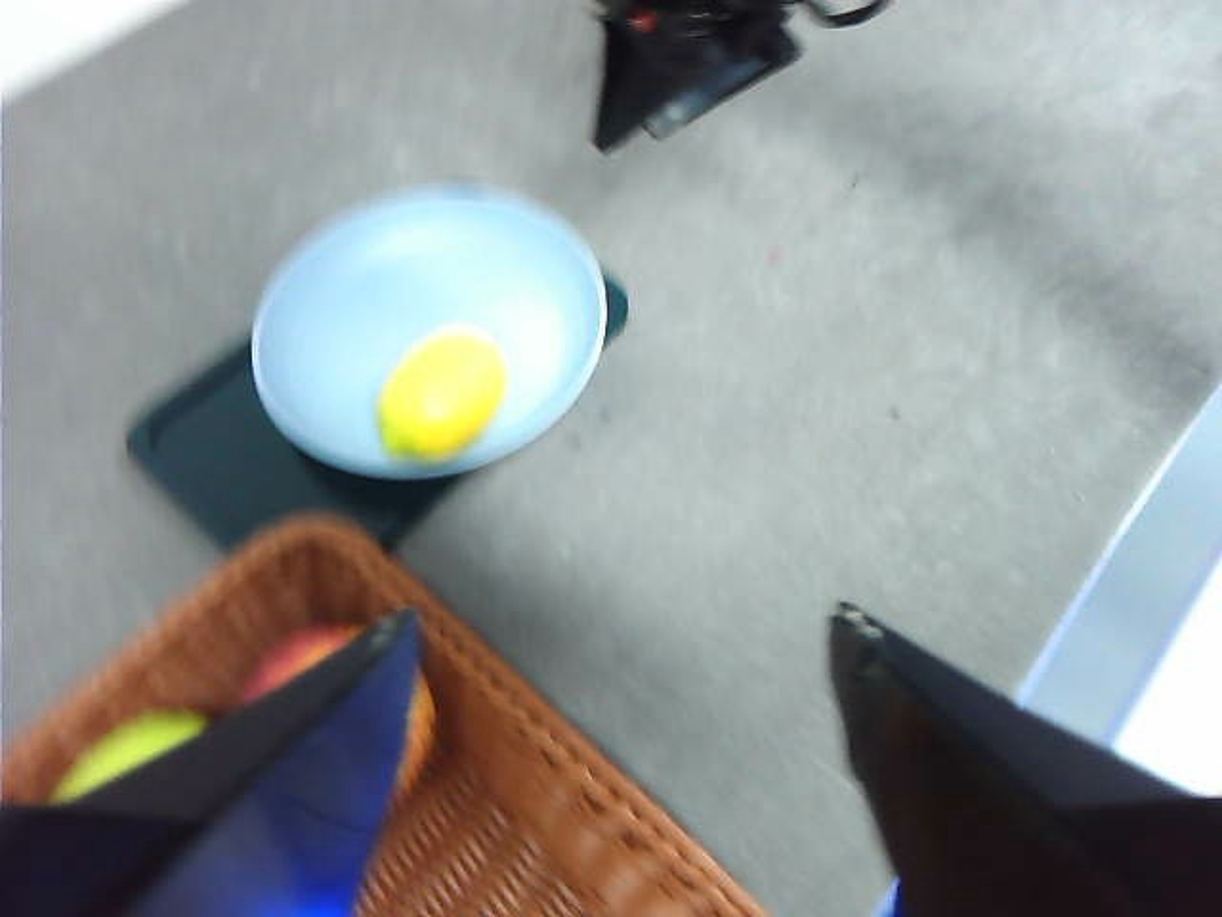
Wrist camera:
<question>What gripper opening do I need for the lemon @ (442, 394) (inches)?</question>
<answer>roughly 2 in</answer>
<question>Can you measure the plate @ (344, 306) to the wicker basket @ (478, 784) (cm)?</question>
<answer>roughly 30 cm</answer>
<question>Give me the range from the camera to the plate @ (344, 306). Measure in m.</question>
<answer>roughly 0.54 m</answer>
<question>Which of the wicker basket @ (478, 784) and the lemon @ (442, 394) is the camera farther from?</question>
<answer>the lemon</answer>
